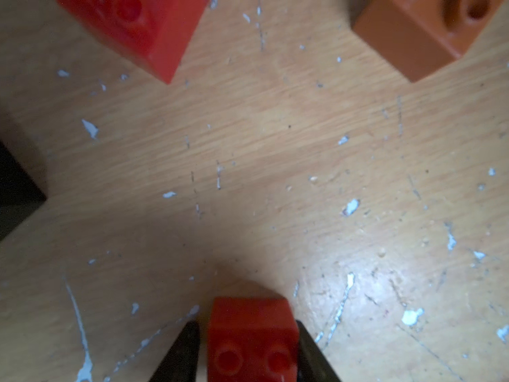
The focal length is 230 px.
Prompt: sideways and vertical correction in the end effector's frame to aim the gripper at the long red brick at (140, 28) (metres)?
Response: It's 0.028 m left and 0.101 m up.

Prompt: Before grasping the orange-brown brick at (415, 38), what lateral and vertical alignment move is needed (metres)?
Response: 0.056 m right and 0.100 m up.

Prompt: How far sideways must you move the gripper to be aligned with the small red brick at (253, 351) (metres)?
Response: Close to 0.004 m right.

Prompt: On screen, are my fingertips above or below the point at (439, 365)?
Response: In the photo, the fingertips are above the point at (439, 365).

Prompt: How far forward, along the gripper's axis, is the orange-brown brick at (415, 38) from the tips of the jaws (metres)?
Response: The orange-brown brick at (415, 38) is 0.024 m ahead.

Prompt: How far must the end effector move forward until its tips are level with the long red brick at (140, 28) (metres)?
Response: It's 0.015 m.

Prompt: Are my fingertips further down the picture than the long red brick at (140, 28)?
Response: Yes.

